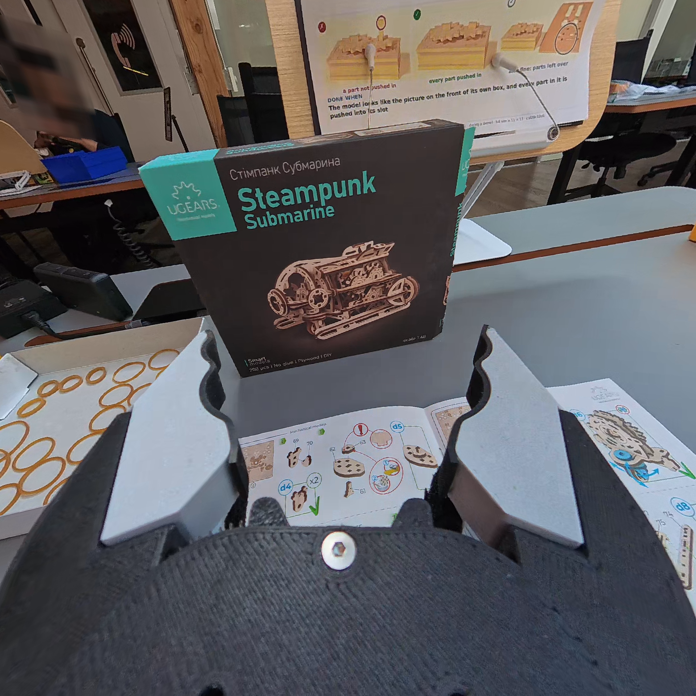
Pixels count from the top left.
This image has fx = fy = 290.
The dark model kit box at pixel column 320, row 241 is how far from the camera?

20.1 cm.

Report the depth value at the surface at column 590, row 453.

7.1 cm.

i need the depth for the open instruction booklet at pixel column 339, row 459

19.4 cm.

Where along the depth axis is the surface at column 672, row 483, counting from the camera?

17.1 cm.

